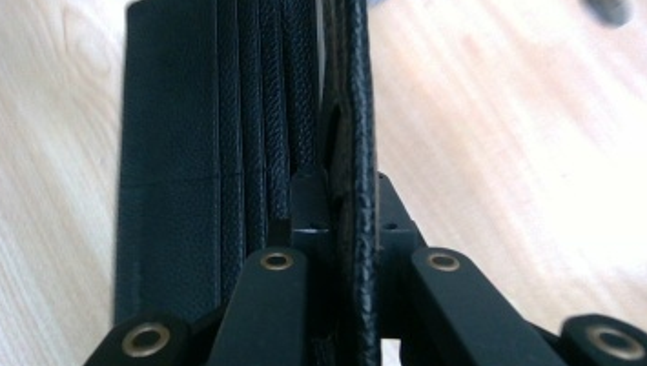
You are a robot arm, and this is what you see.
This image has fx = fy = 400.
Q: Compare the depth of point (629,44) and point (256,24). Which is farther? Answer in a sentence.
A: Between point (629,44) and point (256,24), the more distant from the lens is point (629,44).
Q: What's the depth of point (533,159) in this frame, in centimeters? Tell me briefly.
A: The camera is separated from point (533,159) by 26.7 centimetres.
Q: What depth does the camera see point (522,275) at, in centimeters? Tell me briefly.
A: From the lens, point (522,275) is about 24.0 centimetres away.
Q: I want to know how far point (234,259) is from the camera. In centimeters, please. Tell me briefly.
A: Point (234,259) is at a depth of 14.9 centimetres.
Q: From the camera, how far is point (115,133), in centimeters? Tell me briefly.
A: Point (115,133) appears at a camera distance of 19.2 centimetres.
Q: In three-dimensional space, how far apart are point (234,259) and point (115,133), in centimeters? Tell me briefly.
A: The distance from point (234,259) to point (115,133) is 9.8 centimetres.
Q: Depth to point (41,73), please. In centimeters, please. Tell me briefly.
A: The scene depth at point (41,73) is 18.9 centimetres.
